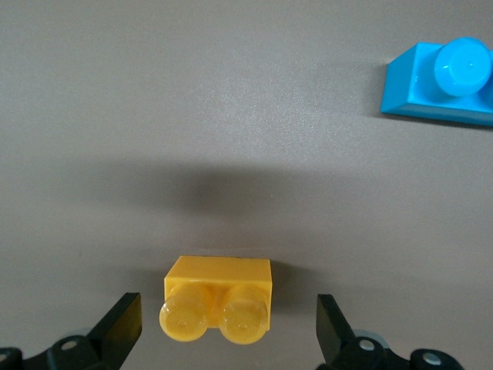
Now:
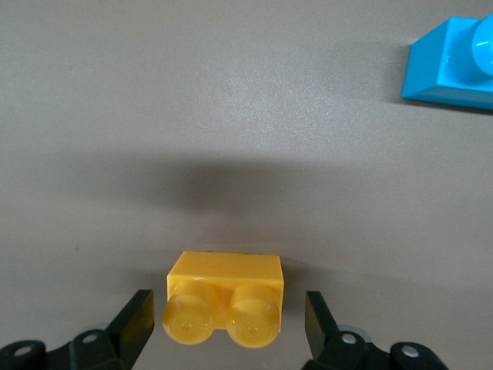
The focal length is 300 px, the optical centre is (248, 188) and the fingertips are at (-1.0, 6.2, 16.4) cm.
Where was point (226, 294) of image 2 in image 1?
[219, 295]
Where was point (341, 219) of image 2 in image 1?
[327, 224]
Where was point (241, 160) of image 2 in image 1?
[233, 170]
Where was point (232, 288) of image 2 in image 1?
[224, 290]
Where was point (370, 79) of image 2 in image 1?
[351, 95]
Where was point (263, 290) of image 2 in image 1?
[253, 291]
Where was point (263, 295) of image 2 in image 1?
[253, 296]
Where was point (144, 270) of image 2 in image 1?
[143, 272]
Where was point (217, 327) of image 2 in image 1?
[210, 325]
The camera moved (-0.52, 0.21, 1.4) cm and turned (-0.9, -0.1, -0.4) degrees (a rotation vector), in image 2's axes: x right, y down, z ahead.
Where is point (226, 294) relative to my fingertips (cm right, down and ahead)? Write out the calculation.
Same point in image 1: (219, 295)
Lens distortion: small
Without the rotation = (219, 295) rotated by (0.9, 0.1, 0.4) degrees = (219, 289)
Disparity in x = 219 − 226 = -7 px, too small to triangulate
Estimated depth ≈ 15.6 cm
Right of the camera = (x − centre x) × depth / focal length = (226 − 248) × 15.6 / 300 = -1.1 cm
Down from the camera = (y − centre y) × depth / focal length = (294 − 188) × 15.6 / 300 = 5.5 cm
From the fingertips = (right, down, depth) − fingertips = (-1.1, 5.5, 15.6) − (-1.0, 6.2, 16.4) = (-0.1, -0.7, -0.8) cm
Between the fingers? yes
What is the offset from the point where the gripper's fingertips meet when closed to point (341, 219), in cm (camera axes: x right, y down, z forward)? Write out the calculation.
Same point in image 1: (327, 224)
Lens distortion: small
Without the rotation = (327, 224) rotated by (0.9, 0.1, 0.4) degrees = (327, 220)
Disparity in x = 327 − 341 = -14 px
Pixels from centre = 327 − 248 = 79 px
Depth = (focal length × move right − pixels from centre × move ahead) / disparity = (300 × (-0.52) − 79 × 1.4) / (-14) = (-156 − 110.6) / (-14) = -266.6 / (-14) = 19.0 cm
Right of the camera = (x − centre x) × depth / focal length = (341 − 248) × 19.0 / 300 = 5.9 cm
Down from the camera = (y − centre y) × depth / focal length = (219 − 188) × 19.0 / 300 = 2.0 cm
From the fingertips = (right, down, depth) − fingertips = (5.9, 2.0, 19.0) − (-1.0, 6.2, 16.4) = (6.9, -4.2, 2.6) cm
Between the fingers? no
